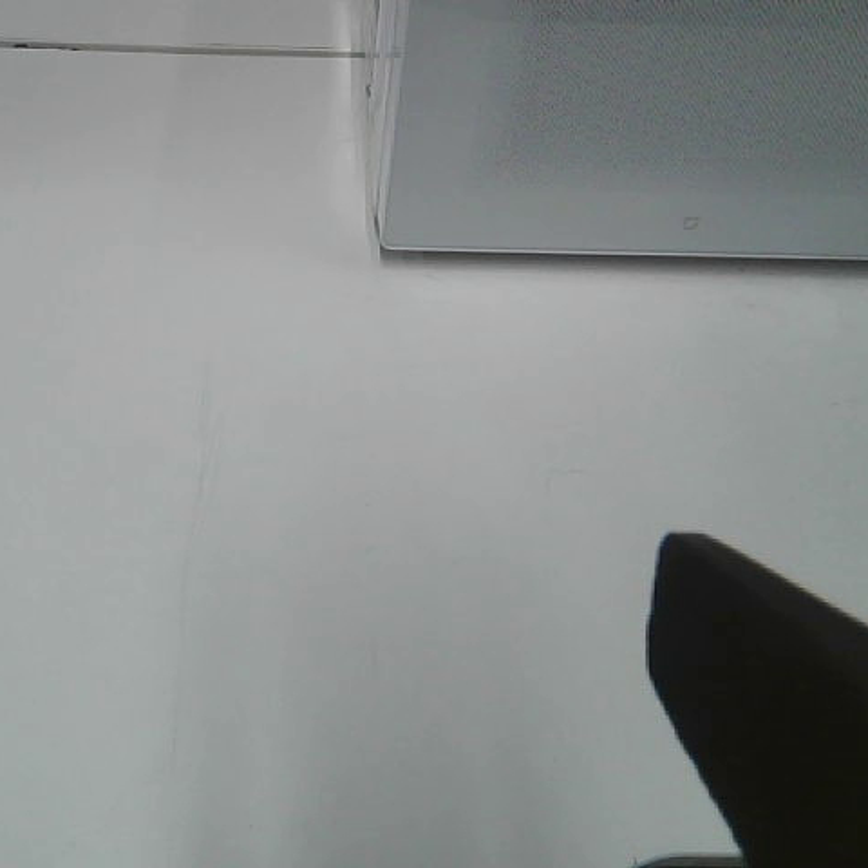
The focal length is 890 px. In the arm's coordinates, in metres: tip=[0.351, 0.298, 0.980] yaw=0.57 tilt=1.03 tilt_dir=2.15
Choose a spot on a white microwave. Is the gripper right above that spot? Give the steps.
White microwave: pixel (682, 127)
Where the gripper would land: below the image
Gap right in the image ≈ 0.198 m
Gap up in the image ≈ 0.350 m
Image right, in the arm's axes = (cos(yaw), sin(yaw)) = (cos(0.57), sin(0.57)) = (0.842, 0.540)
Image up, in the arm's axes = (-sin(yaw), cos(yaw)) = (-0.540, 0.842)
Move = gap right × image right + gap up × image up = 0.198 × (0.842, 0.540) + 0.350 × (-0.540, 0.842) = (-0.022, 0.402) m
Goal = tip + move = (0.351, 0.298) + (-0.022, 0.402) = (0.329, 0.700) m
Length of the move = √((-0.022)² + 0.402²) = 0.403 m
Lined up (within 0.02 m)? 0.403 ≥ 0.02, so no
